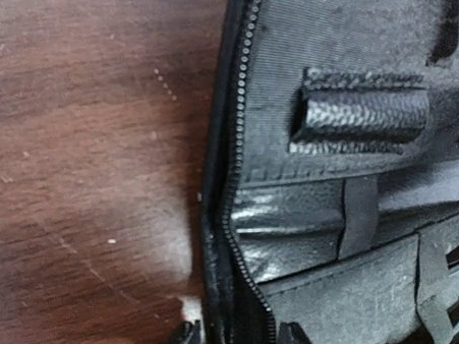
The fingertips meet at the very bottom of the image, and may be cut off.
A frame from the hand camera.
Query: Should you shift left or right to be lined up with the black case seen at (384,64)?
Result: right
Query: Gripper-frame vertical error to the black case seen at (384,64)? (in m)
Result: up: 0.074 m
Query: How far ahead, along the approach direction, is the black case seen at (384,64) from the gripper fingers? (in m)
Result: 0.037 m
